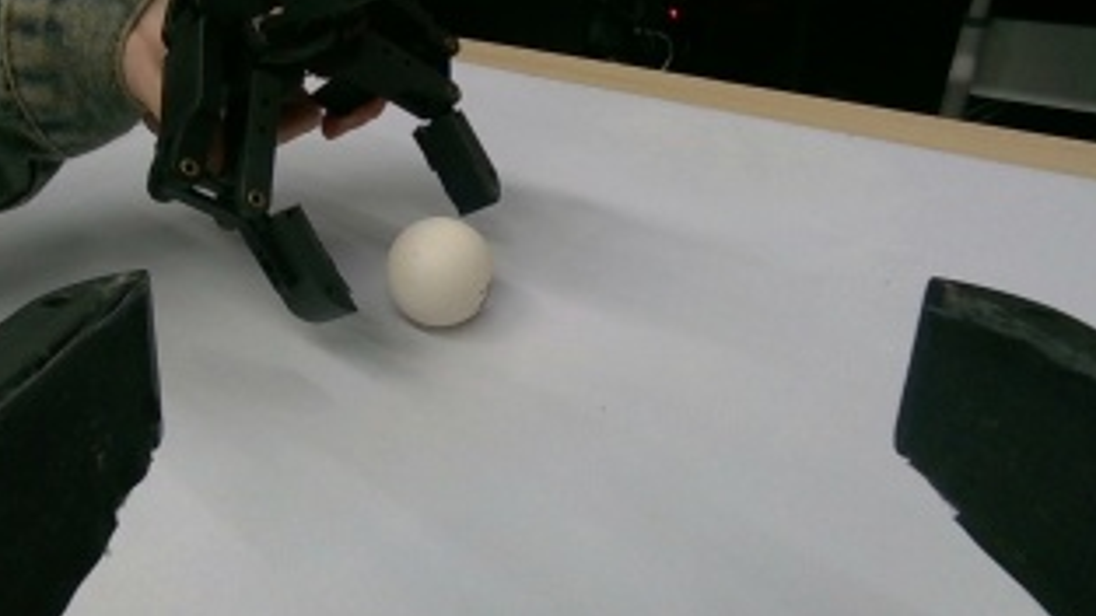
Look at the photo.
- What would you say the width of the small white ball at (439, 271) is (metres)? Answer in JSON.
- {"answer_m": 0.038}
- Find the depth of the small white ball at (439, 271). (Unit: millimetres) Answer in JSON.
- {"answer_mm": 265}
